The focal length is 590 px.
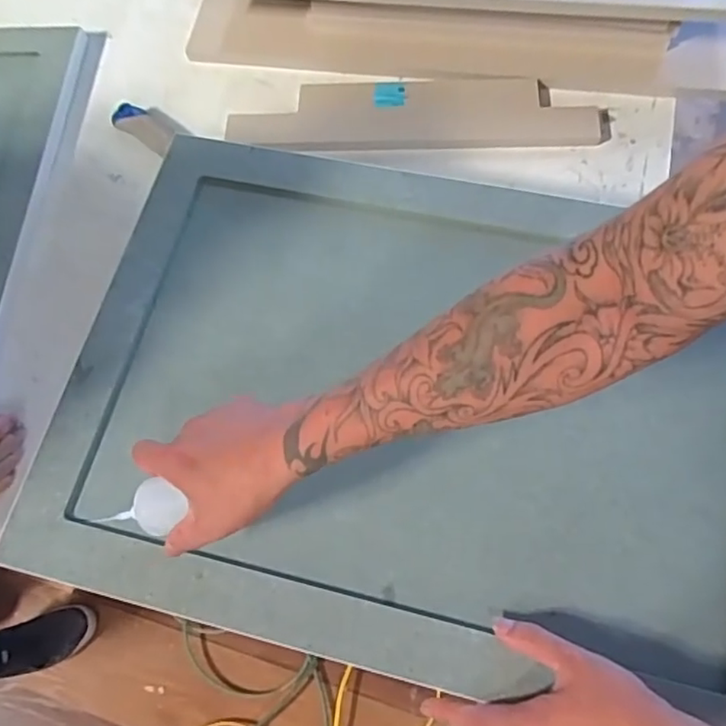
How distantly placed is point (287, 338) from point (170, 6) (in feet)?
2.114

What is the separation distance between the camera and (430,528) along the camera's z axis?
517 mm

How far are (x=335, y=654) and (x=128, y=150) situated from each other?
0.689 metres

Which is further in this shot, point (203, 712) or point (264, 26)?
point (203, 712)

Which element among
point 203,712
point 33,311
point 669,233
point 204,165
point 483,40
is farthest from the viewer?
point 203,712

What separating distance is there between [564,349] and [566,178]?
503 millimetres

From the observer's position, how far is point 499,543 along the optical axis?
0.507 metres

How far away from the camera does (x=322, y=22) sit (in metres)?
0.840

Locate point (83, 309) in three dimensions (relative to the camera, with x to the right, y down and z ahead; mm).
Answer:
(-353, -68, 750)

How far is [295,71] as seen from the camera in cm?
83.0

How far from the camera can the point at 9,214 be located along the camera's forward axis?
2.447 feet

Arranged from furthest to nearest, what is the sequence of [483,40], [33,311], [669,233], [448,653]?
1. [483,40]
2. [33,311]
3. [448,653]
4. [669,233]

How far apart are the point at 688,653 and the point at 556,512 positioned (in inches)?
5.57

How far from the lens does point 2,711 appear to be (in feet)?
4.091

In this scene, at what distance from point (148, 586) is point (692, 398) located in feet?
1.650

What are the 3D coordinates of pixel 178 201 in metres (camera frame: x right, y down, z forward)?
(-0.196, -0.171, 0.630)

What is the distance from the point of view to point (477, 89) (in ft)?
2.615

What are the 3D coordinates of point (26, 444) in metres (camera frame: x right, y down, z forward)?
(-0.386, 0.094, 0.682)

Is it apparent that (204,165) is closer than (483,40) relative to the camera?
Yes

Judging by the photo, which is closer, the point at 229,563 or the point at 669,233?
the point at 669,233

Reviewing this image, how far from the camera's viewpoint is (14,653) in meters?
1.229

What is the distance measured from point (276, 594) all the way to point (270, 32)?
75.2 cm

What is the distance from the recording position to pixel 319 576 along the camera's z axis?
0.505 metres
